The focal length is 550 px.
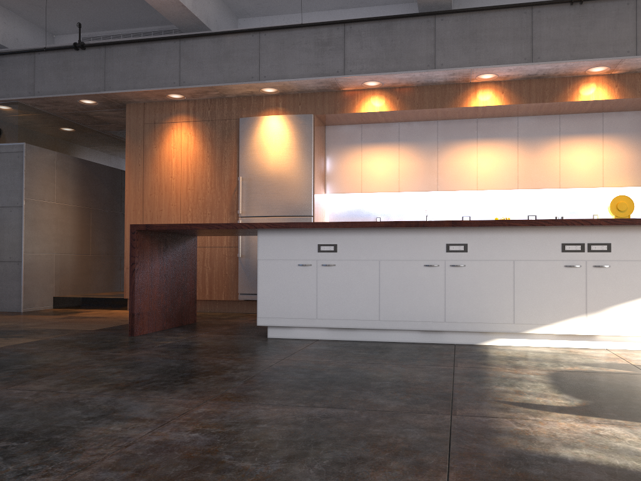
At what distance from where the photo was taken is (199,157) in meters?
7.06

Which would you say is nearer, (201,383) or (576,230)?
(201,383)

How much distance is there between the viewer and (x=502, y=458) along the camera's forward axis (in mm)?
1808

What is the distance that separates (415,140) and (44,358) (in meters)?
4.94

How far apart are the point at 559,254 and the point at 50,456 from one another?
11.6 feet

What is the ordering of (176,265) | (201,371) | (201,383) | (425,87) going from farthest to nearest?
(425,87) > (176,265) > (201,371) > (201,383)

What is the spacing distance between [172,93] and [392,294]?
4.15 metres

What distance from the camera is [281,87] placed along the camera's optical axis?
6580 millimetres

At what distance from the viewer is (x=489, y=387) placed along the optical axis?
9.28 ft

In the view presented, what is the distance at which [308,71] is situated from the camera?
6277 millimetres

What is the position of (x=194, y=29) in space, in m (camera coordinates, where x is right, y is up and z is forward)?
(-1.82, 2.72, 6.74)

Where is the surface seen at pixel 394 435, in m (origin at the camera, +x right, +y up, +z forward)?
(0.19, -0.67, 2.05)

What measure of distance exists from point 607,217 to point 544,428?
17.6 ft

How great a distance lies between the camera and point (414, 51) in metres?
6.04

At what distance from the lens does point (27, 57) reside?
23.1 feet

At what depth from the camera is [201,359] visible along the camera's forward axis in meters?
3.64

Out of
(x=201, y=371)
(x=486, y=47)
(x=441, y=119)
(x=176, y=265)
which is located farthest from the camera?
(x=441, y=119)

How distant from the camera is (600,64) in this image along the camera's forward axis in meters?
5.78

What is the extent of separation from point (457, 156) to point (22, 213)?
18.2 feet

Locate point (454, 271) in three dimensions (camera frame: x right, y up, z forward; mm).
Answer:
(858, -147, 4319)

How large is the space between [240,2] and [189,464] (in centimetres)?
666

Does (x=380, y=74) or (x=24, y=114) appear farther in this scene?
(x=24, y=114)
